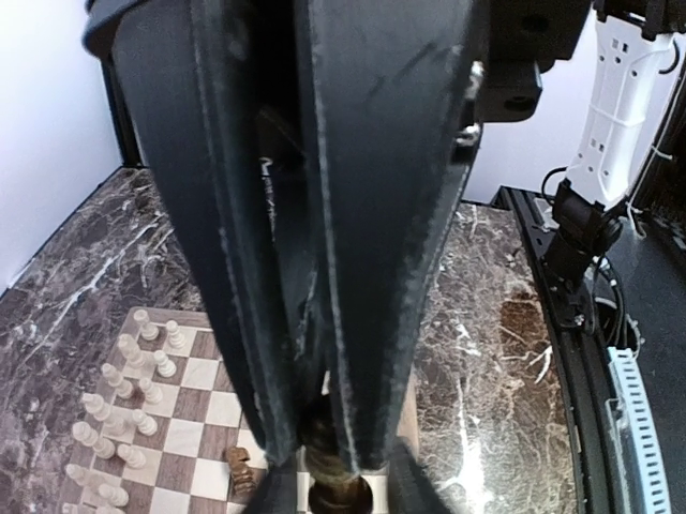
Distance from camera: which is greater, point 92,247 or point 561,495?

That would be point 92,247.

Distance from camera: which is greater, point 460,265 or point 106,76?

That would be point 106,76.

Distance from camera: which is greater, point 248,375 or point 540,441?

That would be point 540,441.

